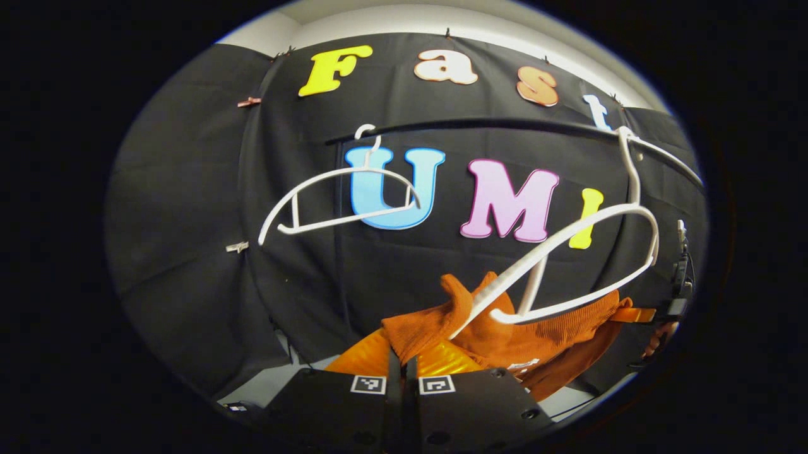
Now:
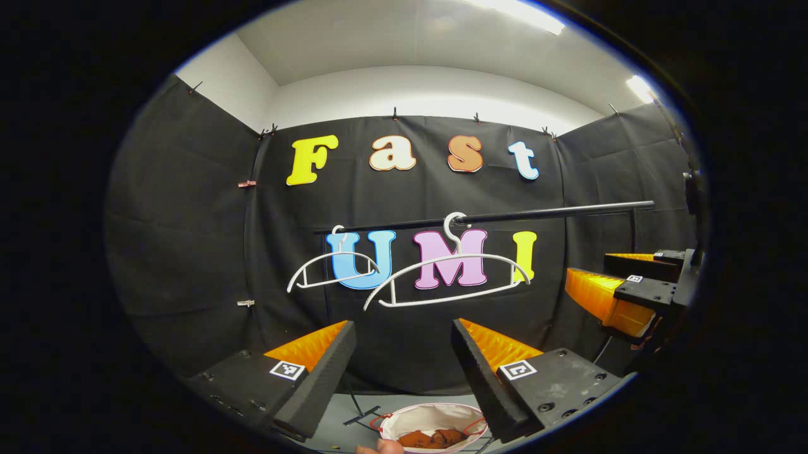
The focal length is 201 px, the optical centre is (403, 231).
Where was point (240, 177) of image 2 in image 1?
[240, 96]
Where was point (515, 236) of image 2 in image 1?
[584, 191]
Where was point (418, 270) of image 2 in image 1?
[468, 209]
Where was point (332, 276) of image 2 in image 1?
[349, 210]
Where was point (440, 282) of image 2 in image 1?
[493, 230]
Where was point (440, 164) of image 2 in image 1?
[508, 89]
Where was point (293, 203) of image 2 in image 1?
[305, 116]
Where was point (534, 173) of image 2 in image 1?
[608, 130]
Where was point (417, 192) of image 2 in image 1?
[478, 111]
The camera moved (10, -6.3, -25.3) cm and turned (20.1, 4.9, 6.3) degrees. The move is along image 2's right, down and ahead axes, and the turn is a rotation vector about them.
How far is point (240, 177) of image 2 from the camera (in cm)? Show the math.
Same point in image 1: (240, 96)
Lens distortion: too large to triangulate
Estimated depth ≈ 86.1 cm
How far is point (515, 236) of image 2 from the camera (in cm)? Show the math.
Same point in image 1: (584, 191)
Lens distortion: too large to triangulate
Estimated depth ≈ 92.9 cm
